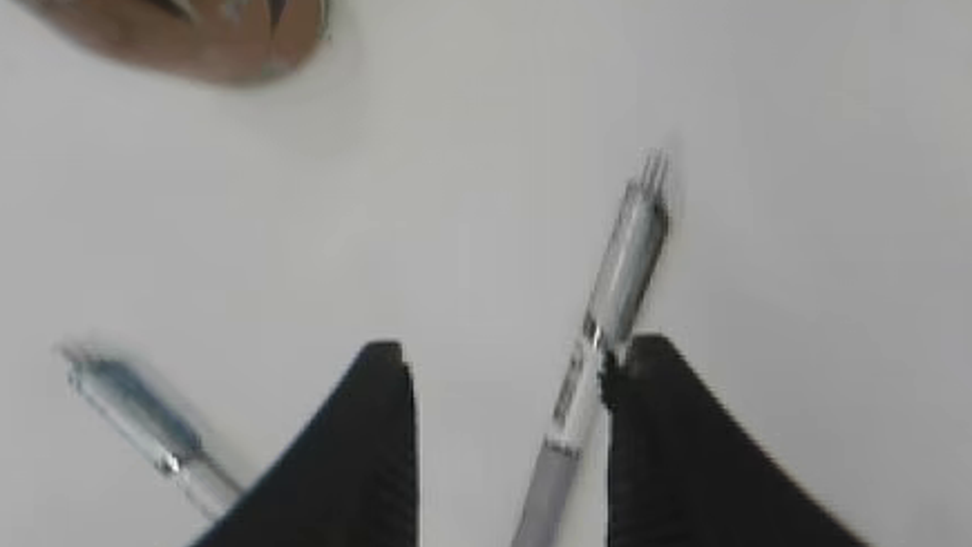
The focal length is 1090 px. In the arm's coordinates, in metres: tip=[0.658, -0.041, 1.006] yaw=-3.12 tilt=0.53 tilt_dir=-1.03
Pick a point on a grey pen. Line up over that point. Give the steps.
Grey pen: at (642, 226)
Where the gripper would land: (689, 242)
Offset right in the image ≈ -0.013 m
Offset up in the image ≈ 0.005 m
Image right, in the arm's axes = (cos(yaw), sin(yaw)) = (cos(-3.12), sin(-3.12)) = (-1.000, -0.022)
Image up, in the arm's axes = (-sin(yaw), cos(yaw)) = (0.022, -1.000)
Move = offset right × image right + offset up × image up = -0.013 × (-1.000, -0.022) + 0.005 × (0.022, -1.000) = (0.013, -0.005) m
Goal = tip + move = (0.658, -0.041) + (0.013, -0.005) = (0.671, -0.046) m
Length of the move = √(0.013² + (-0.005)²) = 0.014 m
Already lined up (within 0.02 m)? 0.014 < 0.02, so yes
